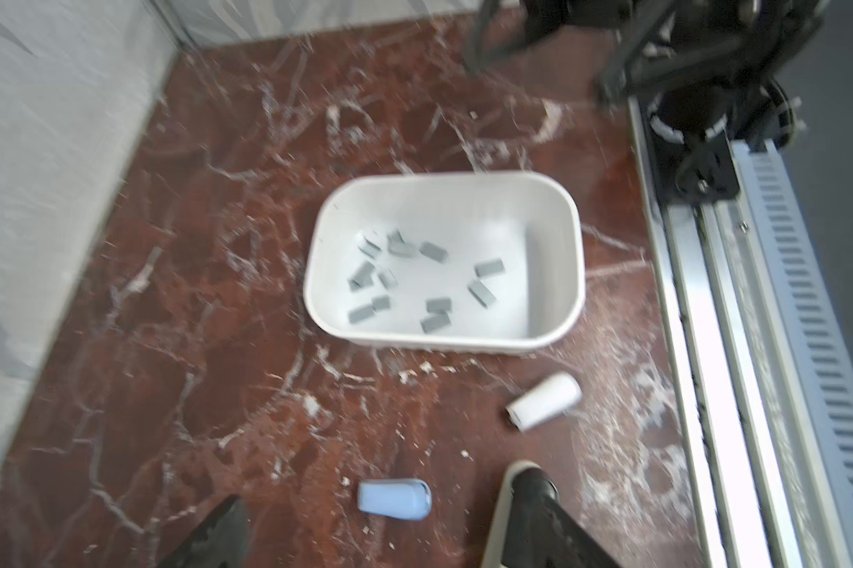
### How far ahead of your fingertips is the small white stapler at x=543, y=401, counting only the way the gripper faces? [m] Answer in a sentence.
Projected onto the approach axis, the distance from the fingertips to the small white stapler at x=543, y=401 comes to 0.170 m.

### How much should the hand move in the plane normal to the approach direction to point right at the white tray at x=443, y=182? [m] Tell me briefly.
Shift 0.060 m to the right and 0.037 m up.

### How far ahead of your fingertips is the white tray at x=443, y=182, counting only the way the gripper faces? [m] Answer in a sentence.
Projected onto the approach axis, the distance from the fingertips to the white tray at x=443, y=182 comes to 0.313 m.

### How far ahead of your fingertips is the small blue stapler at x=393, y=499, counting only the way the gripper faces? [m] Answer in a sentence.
Projected onto the approach axis, the distance from the fingertips to the small blue stapler at x=393, y=499 comes to 0.132 m.

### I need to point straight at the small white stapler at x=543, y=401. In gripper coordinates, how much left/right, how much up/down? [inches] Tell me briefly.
It's 5.2 in to the right and 4.2 in down.

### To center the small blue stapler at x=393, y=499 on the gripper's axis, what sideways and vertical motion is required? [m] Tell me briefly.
Shift 0.006 m to the right and 0.169 m down.

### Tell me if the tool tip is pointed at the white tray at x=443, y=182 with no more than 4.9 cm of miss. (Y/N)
N

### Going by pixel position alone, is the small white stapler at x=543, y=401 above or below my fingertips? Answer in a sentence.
The small white stapler at x=543, y=401 appears above the fingertips in the picture.

